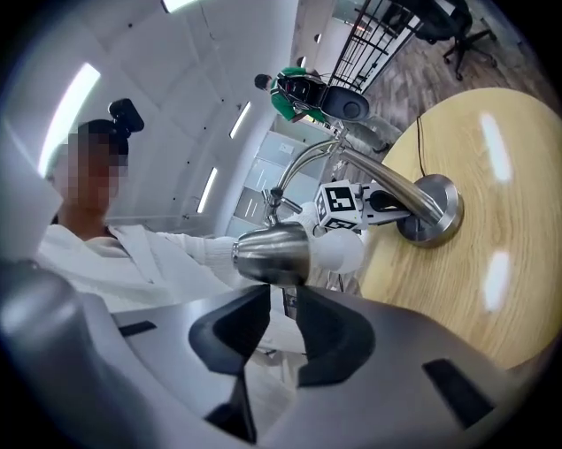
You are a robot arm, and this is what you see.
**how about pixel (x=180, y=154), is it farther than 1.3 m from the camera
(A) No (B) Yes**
(B) Yes

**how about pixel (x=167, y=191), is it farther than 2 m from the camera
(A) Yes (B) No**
(A) Yes

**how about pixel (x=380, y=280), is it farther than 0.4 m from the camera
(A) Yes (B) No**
(B) No

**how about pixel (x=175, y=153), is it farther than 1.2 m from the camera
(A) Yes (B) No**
(A) Yes

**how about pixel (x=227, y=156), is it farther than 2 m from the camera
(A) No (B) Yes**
(B) Yes

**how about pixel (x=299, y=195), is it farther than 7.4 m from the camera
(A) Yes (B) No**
(B) No

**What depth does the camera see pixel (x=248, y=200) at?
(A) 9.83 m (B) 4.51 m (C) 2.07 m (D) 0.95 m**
(B) 4.51 m

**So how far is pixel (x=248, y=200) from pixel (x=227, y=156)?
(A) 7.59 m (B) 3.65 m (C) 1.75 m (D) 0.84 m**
(C) 1.75 m

